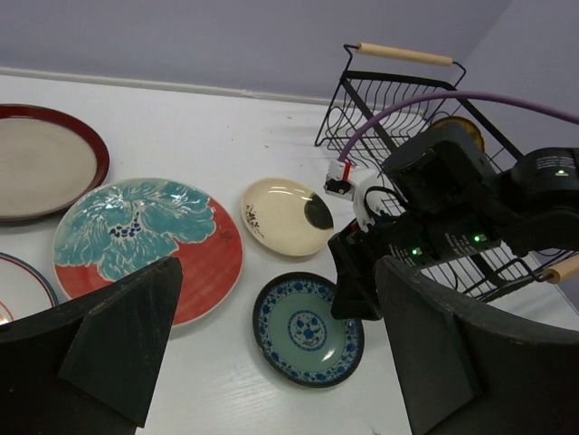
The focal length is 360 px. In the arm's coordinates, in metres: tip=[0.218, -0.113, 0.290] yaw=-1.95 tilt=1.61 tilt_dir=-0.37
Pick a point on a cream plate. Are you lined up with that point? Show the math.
Cream plate: pixel (286, 217)
Spot straight below the gripper: (192, 415)
Offset right in the picture ≈ 0.095 m
Offset up in the picture ≈ 0.288 m
Picture right, in the arm's axes = (cos(yaw), sin(yaw)) = (cos(-1.95), sin(-1.95)) = (-0.370, -0.929)
Picture up, in the arm's axes = (-sin(yaw), cos(yaw)) = (0.929, -0.370)
Move = offset right * picture right + offset up * picture up = 0.095 * (-0.370, -0.929) + 0.288 * (0.929, -0.370) = (0.232, -0.195) m
Goal = tip + move = (0.218, -0.113) + (0.232, -0.195) = (0.450, -0.308) m
Distance to move = sqrt(0.232^2 + (-0.195)^2) = 0.303 m
Lined up (within 0.02 m)? 0.303 >= 0.02, so no
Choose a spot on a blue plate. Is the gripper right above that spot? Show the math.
Blue plate: pixel (312, 348)
Spot straight below the gripper: (192, 415)
Offset right in the picture ≈ 0.132 m
Offset up in the picture ≈ 0.085 m
Picture right, in the arm's axes = (cos(yaw), sin(yaw)) = (cos(-1.95), sin(-1.95)) = (-0.370, -0.929)
Picture up, in the arm's axes = (-sin(yaw), cos(yaw)) = (0.929, -0.370)
Move = offset right * picture right + offset up * picture up = 0.132 * (-0.370, -0.929) + 0.085 * (0.929, -0.370) = (0.030, -0.154) m
Goal = tip + move = (0.218, -0.113) + (0.030, -0.154) = (0.248, -0.267) m
Distance to move = sqrt(0.030^2 + (-0.154)^2) = 0.157 m
Lined up (within 0.02 m)? 0.157 >= 0.02, so no
